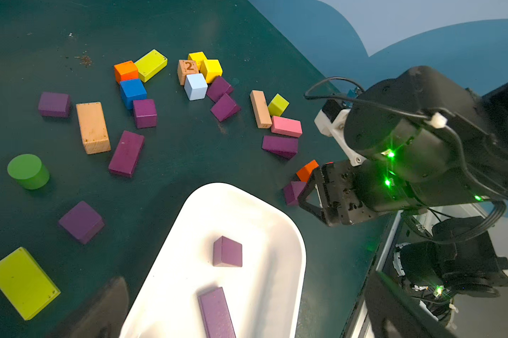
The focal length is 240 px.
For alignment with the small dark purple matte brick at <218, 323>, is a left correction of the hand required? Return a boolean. true
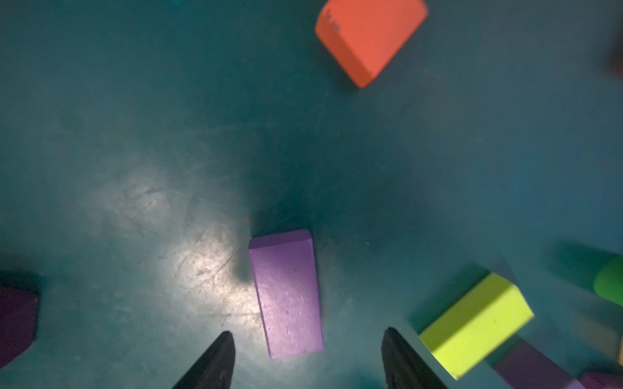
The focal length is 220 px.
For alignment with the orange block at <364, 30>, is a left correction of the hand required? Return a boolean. false
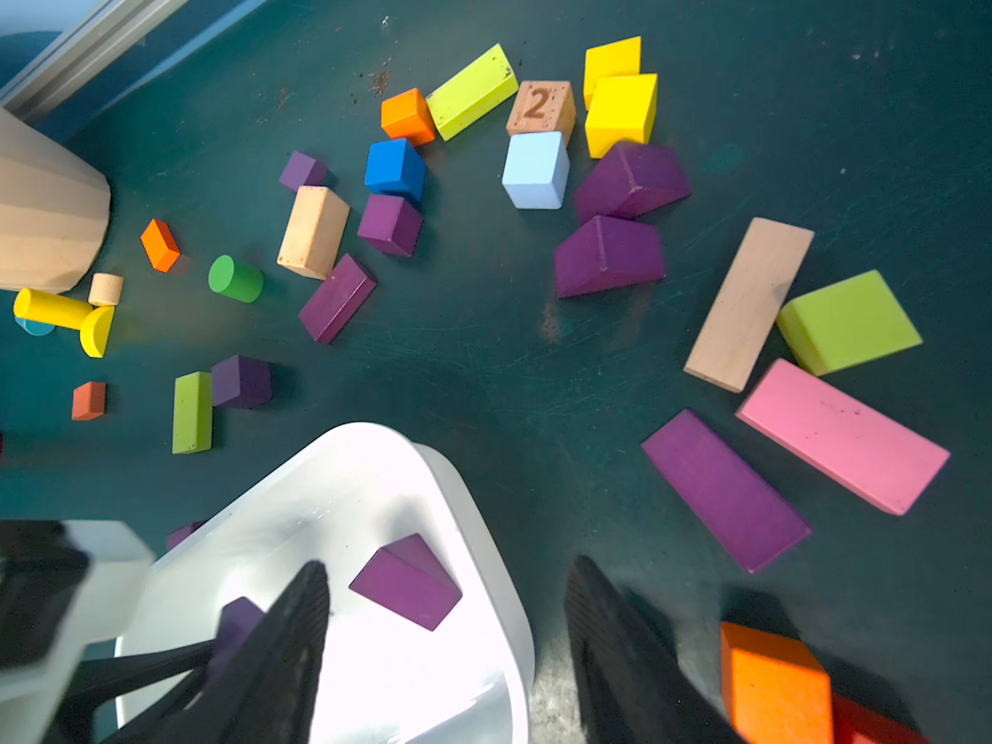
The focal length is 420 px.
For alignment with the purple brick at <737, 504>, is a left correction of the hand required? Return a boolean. false
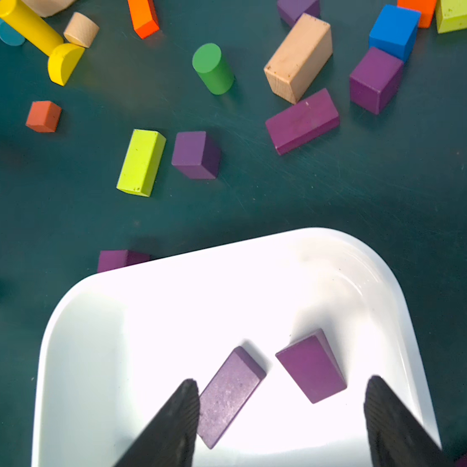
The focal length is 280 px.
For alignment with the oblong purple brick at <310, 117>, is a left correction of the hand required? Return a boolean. false
